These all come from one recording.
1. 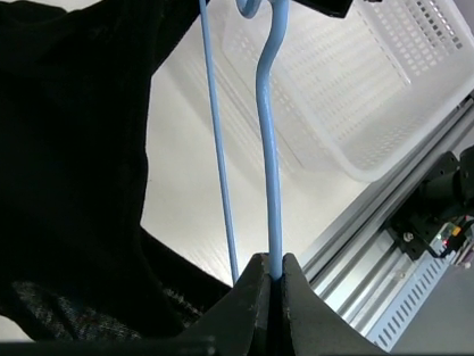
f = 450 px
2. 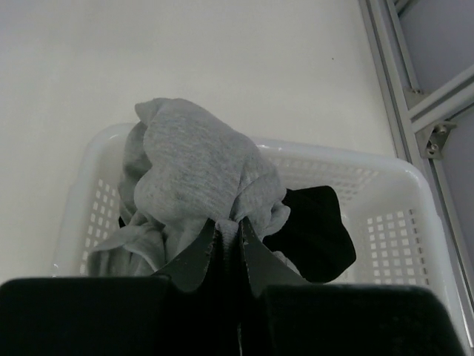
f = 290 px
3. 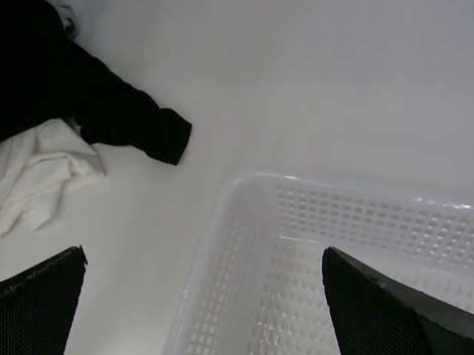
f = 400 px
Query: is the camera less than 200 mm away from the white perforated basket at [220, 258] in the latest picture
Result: Nope
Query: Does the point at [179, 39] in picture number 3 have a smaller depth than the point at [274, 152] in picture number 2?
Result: Nope
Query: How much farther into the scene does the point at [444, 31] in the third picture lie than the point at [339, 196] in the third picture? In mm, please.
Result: About 152 mm
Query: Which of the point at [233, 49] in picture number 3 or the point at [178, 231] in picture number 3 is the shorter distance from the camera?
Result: The point at [178, 231] in picture number 3
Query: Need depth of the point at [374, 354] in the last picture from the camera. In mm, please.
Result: About 104 mm
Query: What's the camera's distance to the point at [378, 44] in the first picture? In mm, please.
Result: About 684 mm
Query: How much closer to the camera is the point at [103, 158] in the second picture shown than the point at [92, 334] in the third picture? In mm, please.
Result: 207 mm
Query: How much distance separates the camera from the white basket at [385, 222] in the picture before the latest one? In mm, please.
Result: About 342 mm
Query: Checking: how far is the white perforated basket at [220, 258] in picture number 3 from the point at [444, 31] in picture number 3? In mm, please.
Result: About 404 mm
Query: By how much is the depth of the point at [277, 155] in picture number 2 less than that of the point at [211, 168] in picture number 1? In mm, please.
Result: 208 mm
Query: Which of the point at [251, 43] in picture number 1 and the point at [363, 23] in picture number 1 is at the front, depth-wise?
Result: The point at [251, 43] in picture number 1
